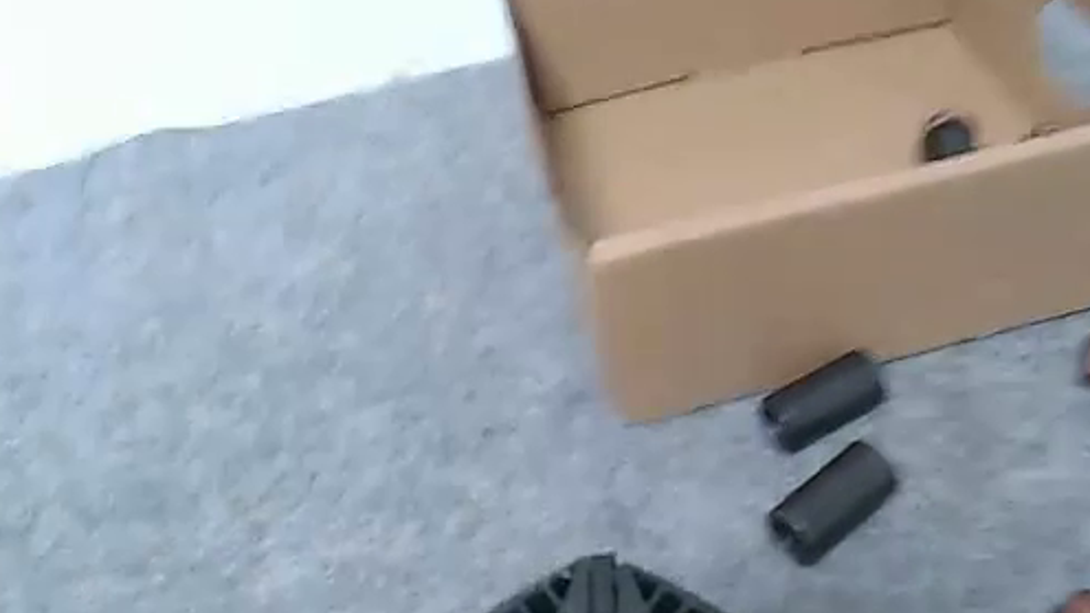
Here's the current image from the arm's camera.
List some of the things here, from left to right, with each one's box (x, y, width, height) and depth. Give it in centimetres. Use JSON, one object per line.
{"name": "black cylinder", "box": [760, 352, 126, 101], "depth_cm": 28.2}
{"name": "black cylinder", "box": [767, 442, 130, 123], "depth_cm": 26.1}

